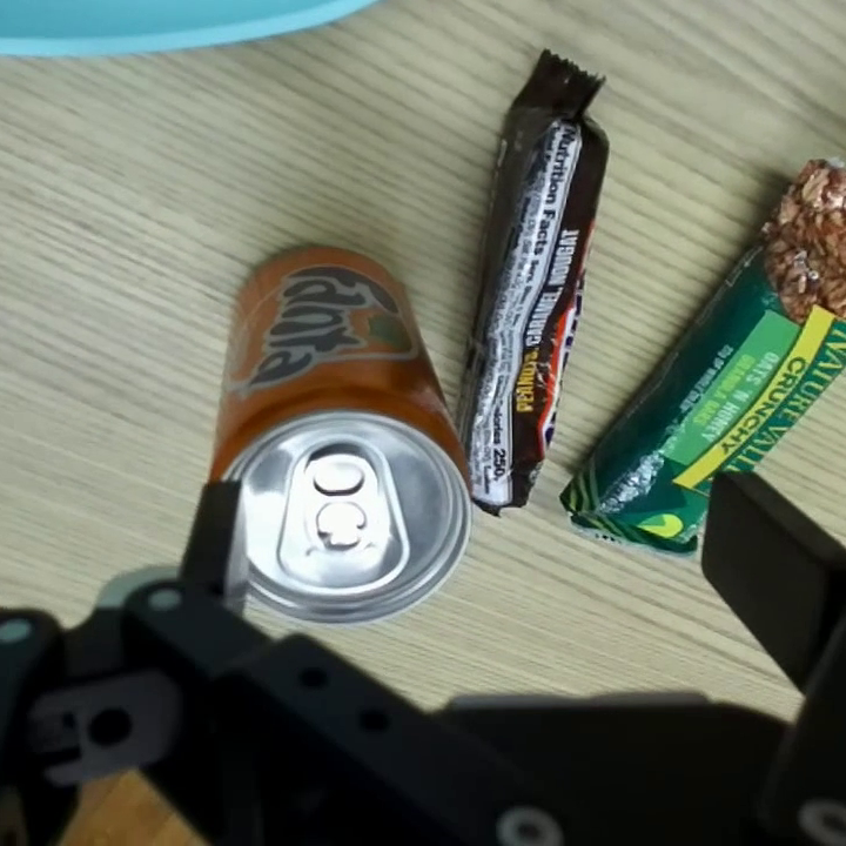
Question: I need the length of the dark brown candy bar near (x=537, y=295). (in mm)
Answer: In the real world, the longest dimension of the dark brown candy bar near (x=537, y=295) is about 129 millimetres.

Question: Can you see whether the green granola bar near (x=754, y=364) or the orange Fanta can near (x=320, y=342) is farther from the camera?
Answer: Between the green granola bar near (x=754, y=364) and the orange Fanta can near (x=320, y=342), the object deeper in the scene is the green granola bar.

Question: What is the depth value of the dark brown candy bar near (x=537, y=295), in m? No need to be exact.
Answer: The dark brown candy bar near (x=537, y=295) lies at roughly 0.24 metres from the camera.

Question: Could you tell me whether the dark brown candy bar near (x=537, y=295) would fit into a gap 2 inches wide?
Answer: Yes.

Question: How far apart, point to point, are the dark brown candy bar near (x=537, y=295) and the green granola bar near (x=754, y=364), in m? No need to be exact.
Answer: The distance from the dark brown candy bar near (x=537, y=295) to the green granola bar near (x=754, y=364) is 0.07 metres.

